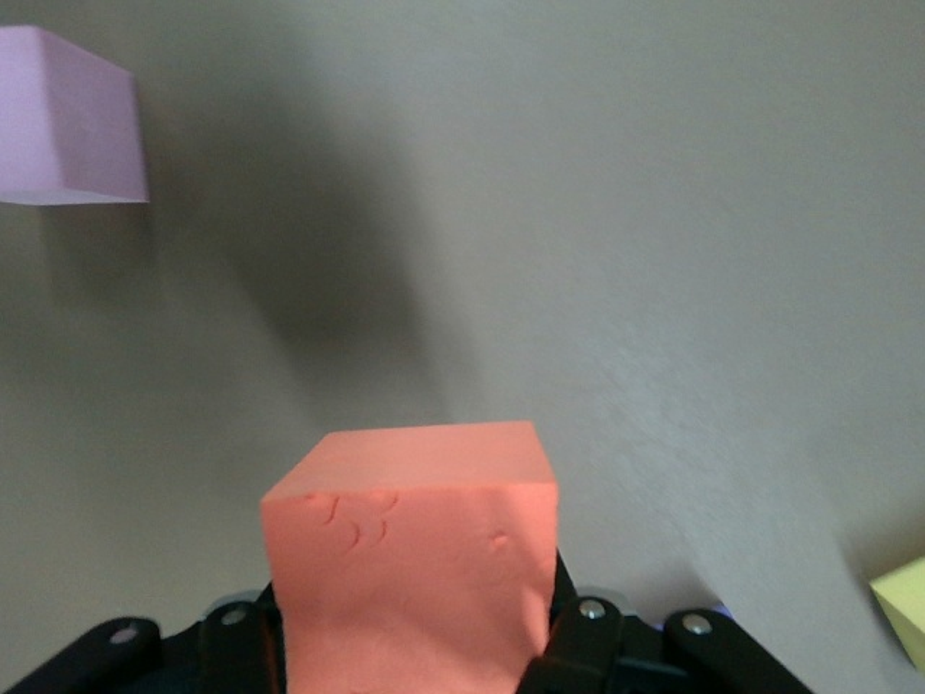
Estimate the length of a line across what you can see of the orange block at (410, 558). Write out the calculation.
Actual span ~ 5.8 cm
Edge pixels: (269, 558), (554, 558)
Apparent span = 554 - 269 = 285 px
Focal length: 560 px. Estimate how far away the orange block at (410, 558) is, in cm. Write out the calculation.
Depth = focal length * actual span / apparent span = 560 * 5.8 / 285 = 11.4 cm
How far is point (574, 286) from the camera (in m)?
0.283
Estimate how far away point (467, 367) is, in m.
0.291
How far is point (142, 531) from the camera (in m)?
0.312
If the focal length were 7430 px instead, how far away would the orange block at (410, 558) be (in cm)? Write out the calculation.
Depth = focal length * actual span / apparent span = 7430 * 5.8 / 285 = 151.2 cm
